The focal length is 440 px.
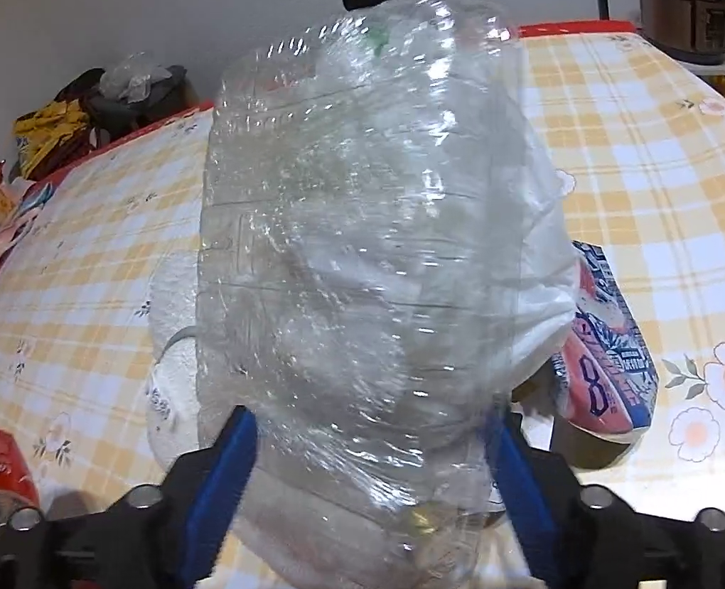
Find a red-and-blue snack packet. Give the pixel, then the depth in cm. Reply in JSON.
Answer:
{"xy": [612, 352], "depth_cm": 16.9}

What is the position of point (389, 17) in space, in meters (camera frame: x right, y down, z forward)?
(0.007, -0.071, 0.095)

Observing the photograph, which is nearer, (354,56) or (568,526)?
(568,526)

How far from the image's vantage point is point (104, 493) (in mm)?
246

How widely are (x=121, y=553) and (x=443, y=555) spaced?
81 mm

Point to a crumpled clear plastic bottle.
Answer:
(370, 266)

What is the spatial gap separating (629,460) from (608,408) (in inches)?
1.92

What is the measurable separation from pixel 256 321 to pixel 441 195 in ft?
0.191

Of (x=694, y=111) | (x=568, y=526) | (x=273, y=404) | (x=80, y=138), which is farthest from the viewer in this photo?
(x=80, y=138)

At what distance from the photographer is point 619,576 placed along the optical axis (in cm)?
4.9

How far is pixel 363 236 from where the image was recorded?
9.7cm

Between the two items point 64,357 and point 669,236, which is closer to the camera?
point 669,236

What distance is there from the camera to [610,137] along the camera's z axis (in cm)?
28.5

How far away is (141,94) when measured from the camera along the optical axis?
107.7 centimetres

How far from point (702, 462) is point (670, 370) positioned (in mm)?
51

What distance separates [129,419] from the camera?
0.918 feet

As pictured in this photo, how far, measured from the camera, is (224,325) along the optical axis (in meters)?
0.123

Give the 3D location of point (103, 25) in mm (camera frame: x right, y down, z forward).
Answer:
(-914, -949, 1122)

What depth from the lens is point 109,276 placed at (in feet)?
1.364
